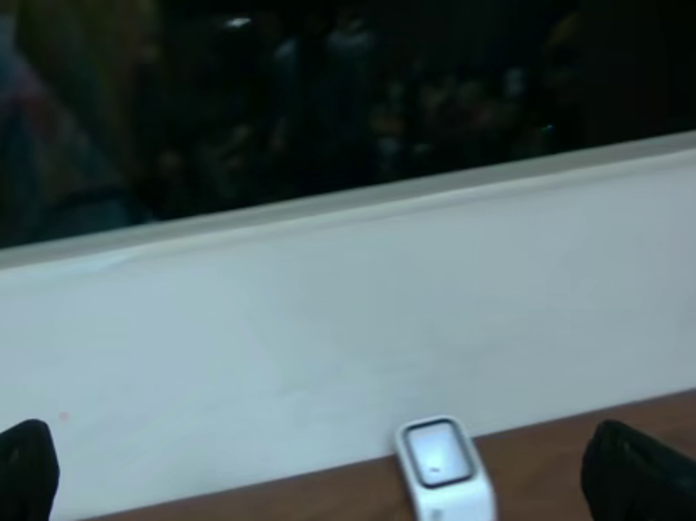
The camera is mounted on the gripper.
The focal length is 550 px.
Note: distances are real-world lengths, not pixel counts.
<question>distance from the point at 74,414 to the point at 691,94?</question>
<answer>863 millimeters</answer>
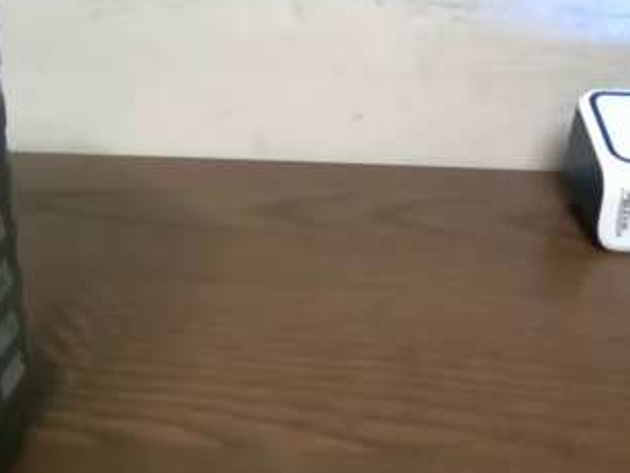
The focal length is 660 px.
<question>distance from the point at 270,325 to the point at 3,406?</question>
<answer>150 millimeters</answer>
